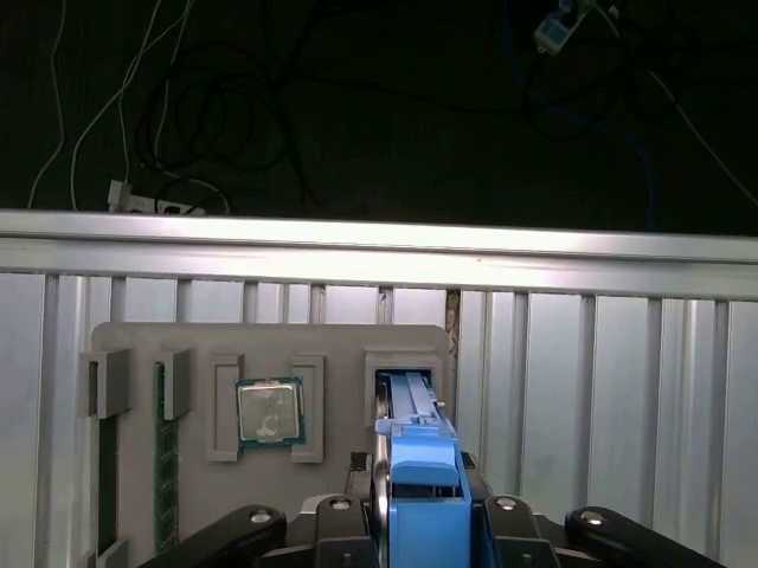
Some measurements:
Q1. Planning a pinch grasp on the processor chip: how wide is it, in cm? Tell me briefly.
A1. The processor chip: about 3.5 cm.

Q2. What's the distance to the processor chip from the camera position, in cm? Tell me briefly.
A2. Maybe 25.7 cm.

